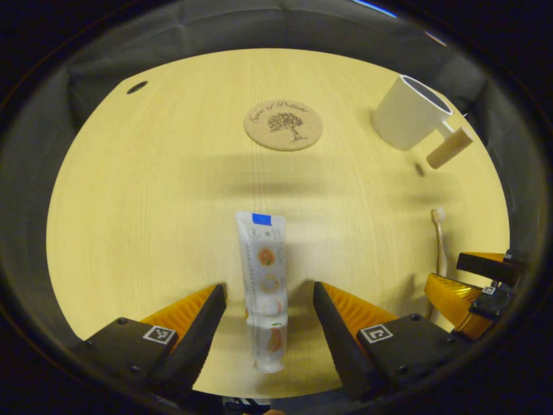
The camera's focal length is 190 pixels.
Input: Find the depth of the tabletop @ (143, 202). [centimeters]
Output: ~17.4 centimeters
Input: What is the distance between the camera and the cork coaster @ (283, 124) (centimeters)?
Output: ~21.8 centimeters
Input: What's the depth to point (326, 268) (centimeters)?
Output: ~16.6 centimeters
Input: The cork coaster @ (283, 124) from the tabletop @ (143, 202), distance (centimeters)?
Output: ~20.6 centimeters
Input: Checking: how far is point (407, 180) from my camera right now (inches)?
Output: ~8.1 inches
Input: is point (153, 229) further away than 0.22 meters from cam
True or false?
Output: False
